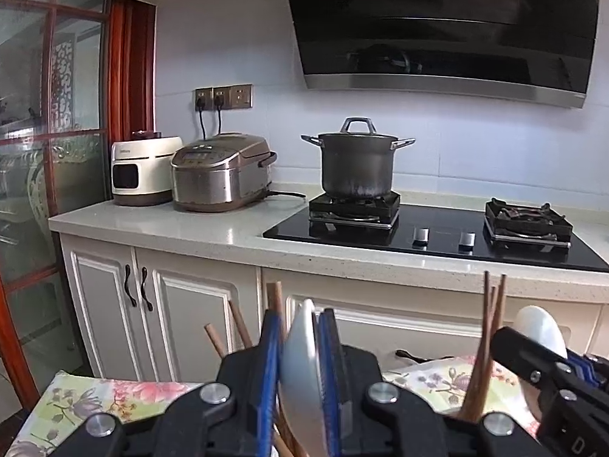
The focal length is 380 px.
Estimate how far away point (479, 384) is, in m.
0.229
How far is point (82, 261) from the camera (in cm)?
104.8
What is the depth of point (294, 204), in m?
1.152
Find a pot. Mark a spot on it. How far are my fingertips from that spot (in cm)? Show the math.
Where the fingertips would meet: pixel (299, 327), depth ≈ 13.1 cm
Pot: pixel (357, 159), depth ≈ 89.9 cm
Ahead = object depth − fingertip depth = 89.9 − 13.1 = 76.8 cm
Right of the fingertips ≈ 14.0 cm
Down from the fingertips ≈ -20.5 cm
Total distance = √(ahead² + right² + down²) = √(76.8² + 14.0² + (-20.5)²) = 80.7 cm
